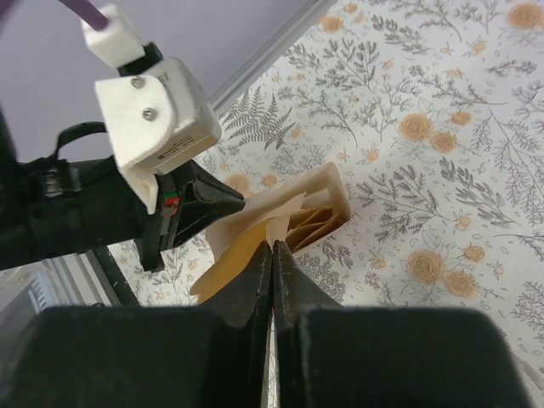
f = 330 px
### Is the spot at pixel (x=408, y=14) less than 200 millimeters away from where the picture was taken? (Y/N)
N

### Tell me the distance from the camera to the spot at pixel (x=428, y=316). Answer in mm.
Roughly 32 millimeters.

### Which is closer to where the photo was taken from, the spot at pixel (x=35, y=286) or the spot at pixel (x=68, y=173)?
The spot at pixel (x=68, y=173) is closer.

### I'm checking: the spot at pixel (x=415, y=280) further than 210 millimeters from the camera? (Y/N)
Y

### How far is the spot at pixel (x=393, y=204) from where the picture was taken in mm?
Roughly 423 millimeters.

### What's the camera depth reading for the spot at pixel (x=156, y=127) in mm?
Roughly 144 millimeters.

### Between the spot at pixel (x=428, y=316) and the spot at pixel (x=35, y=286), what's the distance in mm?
Approximately 710 millimeters.

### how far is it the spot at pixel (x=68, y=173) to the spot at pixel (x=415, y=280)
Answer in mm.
That's roughly 364 millimeters.

